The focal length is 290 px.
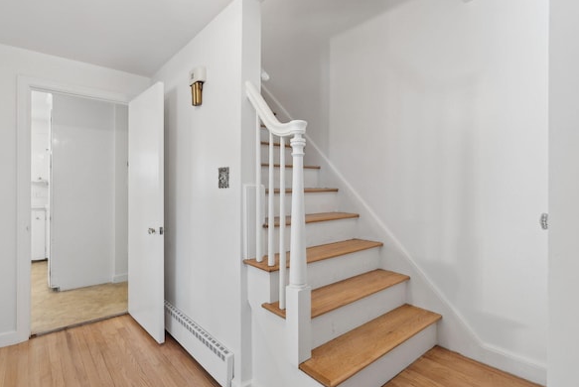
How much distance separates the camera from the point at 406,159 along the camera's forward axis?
2.12 metres

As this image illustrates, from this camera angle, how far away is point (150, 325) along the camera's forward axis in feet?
7.50

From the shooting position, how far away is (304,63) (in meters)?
2.85

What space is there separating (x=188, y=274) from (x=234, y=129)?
118 cm

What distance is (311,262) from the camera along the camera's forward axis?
1729mm

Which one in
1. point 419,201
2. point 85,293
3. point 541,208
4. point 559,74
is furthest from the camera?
point 85,293

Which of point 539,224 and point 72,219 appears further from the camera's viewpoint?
point 72,219

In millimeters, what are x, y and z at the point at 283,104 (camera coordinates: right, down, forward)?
(-67, -950, 3131)

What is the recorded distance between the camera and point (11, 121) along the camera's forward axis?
7.25 ft

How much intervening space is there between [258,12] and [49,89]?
193 cm

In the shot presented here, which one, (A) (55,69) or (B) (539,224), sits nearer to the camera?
(B) (539,224)

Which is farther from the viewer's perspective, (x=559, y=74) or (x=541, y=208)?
(x=541, y=208)

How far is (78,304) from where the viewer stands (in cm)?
298

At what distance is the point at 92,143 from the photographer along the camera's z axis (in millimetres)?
3606

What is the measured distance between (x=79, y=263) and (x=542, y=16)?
15.4ft

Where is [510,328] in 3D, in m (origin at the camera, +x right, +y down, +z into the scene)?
(1.24, 0.76, 1.68)

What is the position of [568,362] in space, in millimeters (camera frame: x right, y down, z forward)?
(521, 316, 560)

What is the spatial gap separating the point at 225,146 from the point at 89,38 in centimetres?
140

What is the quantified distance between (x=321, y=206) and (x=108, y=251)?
2.96 metres

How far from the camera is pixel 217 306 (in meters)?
1.84

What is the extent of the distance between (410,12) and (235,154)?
1585mm

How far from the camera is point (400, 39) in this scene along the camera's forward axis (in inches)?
83.2

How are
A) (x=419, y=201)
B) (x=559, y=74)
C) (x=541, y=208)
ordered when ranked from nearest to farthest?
(x=559, y=74) → (x=541, y=208) → (x=419, y=201)
